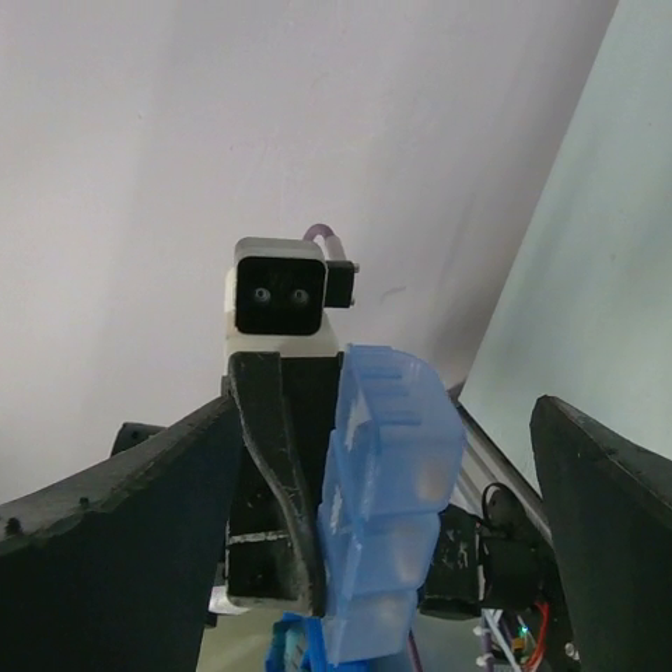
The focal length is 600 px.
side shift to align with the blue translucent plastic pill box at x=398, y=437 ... 0.3 centimeters to the right
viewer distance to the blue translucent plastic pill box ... 13.0 centimeters
